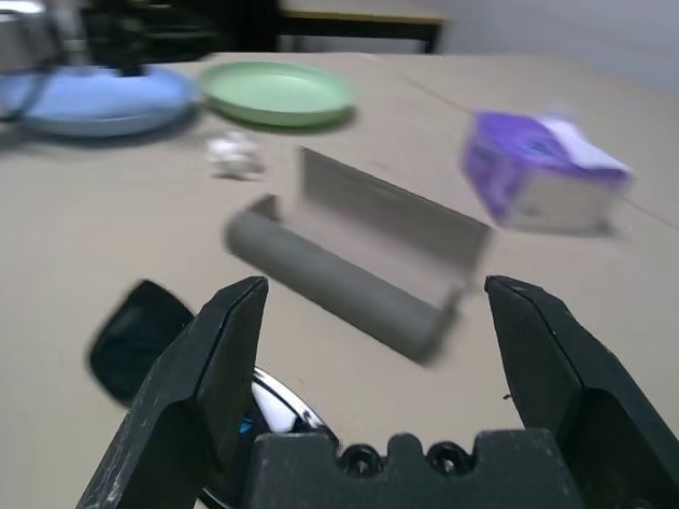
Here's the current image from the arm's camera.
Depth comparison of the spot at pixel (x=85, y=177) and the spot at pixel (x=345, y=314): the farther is the spot at pixel (x=85, y=177).
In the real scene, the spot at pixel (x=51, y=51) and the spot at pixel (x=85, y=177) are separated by 4.3 inches, point to point.
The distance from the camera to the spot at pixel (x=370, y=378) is 8.7 inches.
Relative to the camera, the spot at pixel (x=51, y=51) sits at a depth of 13.3 inches.
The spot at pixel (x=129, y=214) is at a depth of 11.9 inches.
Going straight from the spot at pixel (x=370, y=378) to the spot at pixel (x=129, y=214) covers 8.2 inches.
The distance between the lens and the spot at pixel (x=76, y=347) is 8.2 inches.
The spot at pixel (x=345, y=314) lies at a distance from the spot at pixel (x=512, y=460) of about 7.7 inches.
